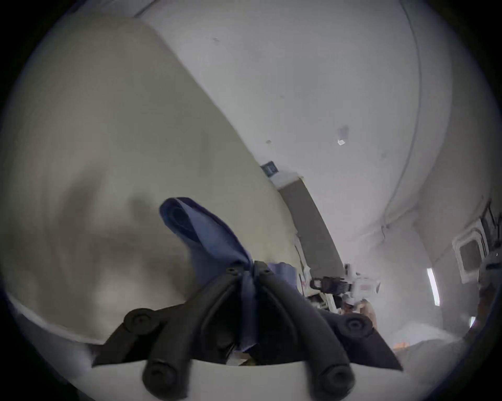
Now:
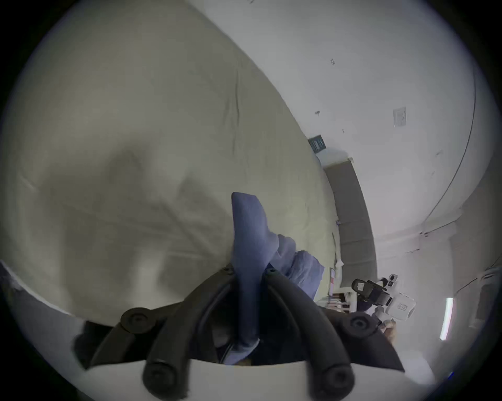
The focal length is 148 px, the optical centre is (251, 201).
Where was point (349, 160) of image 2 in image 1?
[300, 178]
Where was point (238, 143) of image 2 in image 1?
[211, 184]
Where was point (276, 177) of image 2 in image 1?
[240, 206]
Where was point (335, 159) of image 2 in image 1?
[287, 180]
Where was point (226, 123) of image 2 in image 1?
[200, 168]
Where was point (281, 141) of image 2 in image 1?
[239, 174]
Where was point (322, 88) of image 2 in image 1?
[271, 119]
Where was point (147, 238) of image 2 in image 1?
[169, 259]
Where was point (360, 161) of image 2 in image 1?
[310, 178]
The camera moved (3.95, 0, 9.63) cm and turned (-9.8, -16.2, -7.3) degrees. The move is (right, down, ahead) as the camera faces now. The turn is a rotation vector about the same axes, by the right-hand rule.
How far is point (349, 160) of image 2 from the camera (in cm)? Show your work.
Match in image 1: (300, 178)
Lens distortion: too large to triangulate
Estimated depth ≈ 123.4 cm
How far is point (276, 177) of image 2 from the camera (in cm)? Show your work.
Match in image 1: (240, 206)
Lens distortion: small
Without the rotation = (240, 206) rotated by (9.8, 16.2, 7.3) degrees = (284, 182)
Disparity in x = 284 − 276 = 8 px, too small to triangulate
Estimated depth ≈ 39.3 cm
